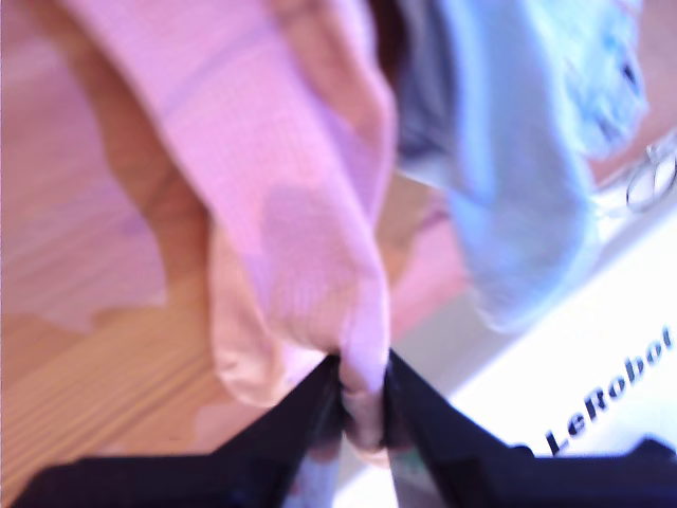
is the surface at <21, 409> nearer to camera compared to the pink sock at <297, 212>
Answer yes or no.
no
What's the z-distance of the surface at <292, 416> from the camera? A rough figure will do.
4 inches
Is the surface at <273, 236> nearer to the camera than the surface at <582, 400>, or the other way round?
the surface at <273, 236>
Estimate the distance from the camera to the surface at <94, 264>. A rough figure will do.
7 inches
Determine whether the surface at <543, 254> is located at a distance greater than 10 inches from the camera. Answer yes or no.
no
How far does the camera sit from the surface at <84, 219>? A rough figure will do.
7 inches
